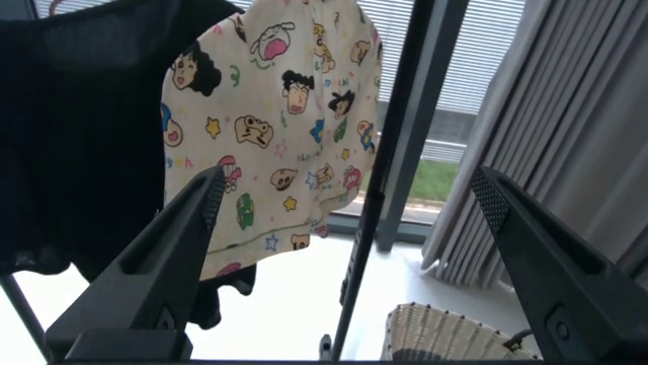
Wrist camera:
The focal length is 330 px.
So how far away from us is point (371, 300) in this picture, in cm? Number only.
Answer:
136
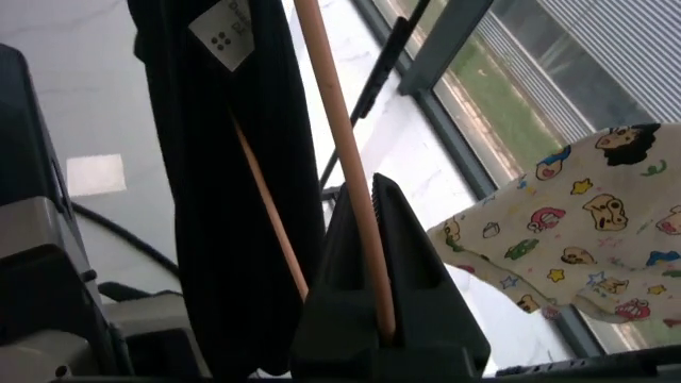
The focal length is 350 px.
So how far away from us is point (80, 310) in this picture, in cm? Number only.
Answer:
31
